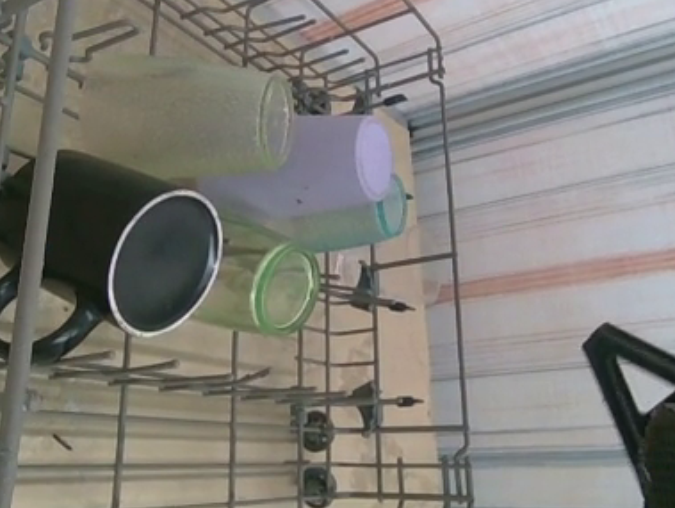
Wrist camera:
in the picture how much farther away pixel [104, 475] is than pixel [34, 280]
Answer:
29.4 centimetres
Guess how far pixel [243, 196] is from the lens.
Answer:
50.2 centimetres
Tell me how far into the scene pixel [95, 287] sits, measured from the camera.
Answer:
33.0 centimetres
